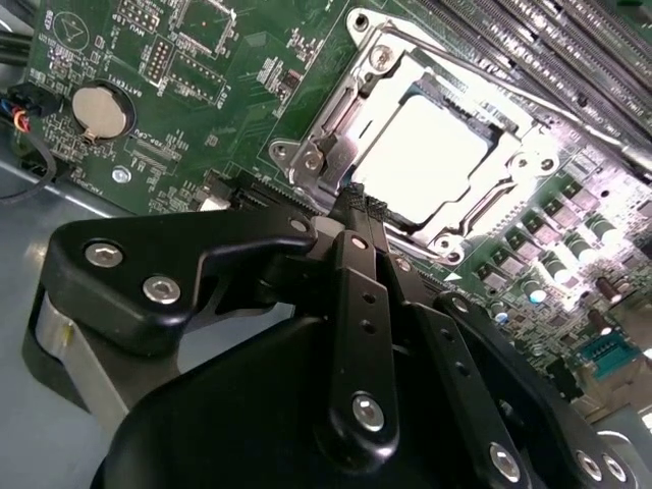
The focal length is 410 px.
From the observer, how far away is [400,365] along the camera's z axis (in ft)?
0.288

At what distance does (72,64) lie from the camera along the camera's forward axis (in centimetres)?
14.9

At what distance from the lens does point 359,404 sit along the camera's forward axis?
63 mm

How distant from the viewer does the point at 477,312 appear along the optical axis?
0.386ft

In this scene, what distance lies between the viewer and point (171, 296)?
71 millimetres

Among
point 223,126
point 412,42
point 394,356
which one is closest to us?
point 394,356

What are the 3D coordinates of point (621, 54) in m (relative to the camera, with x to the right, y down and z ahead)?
(0.104, -0.066, 0.140)

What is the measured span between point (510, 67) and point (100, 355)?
0.501ft

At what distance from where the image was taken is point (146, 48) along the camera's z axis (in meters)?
0.145

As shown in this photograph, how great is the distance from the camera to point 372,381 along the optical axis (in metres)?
0.069

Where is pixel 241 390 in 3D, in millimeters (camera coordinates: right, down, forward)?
(-13, 24, 65)

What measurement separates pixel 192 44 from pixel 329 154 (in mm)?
63

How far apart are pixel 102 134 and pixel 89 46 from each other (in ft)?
0.103

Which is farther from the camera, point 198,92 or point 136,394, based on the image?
point 198,92

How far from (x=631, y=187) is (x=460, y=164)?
0.078 meters

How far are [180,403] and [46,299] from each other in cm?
3.5

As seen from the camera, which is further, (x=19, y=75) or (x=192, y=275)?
(x=19, y=75)

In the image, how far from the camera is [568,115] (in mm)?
153

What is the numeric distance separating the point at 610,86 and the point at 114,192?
0.203 meters

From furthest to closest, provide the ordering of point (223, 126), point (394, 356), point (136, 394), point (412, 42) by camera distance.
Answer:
point (223, 126)
point (412, 42)
point (394, 356)
point (136, 394)

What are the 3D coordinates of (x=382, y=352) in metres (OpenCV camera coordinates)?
(0.011, 0.021, 0.077)

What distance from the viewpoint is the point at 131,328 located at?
0.067 metres
